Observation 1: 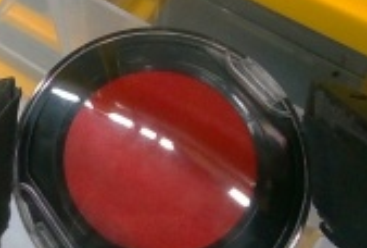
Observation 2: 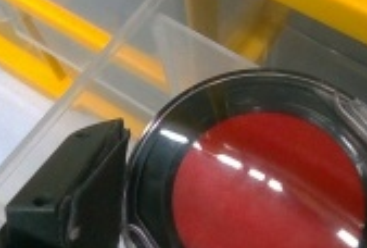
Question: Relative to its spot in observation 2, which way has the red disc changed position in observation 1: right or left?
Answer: left

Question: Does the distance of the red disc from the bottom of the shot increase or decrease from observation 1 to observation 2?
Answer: decrease

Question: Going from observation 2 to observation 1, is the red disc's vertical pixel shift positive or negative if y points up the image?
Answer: positive

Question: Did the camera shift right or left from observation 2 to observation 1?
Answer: right

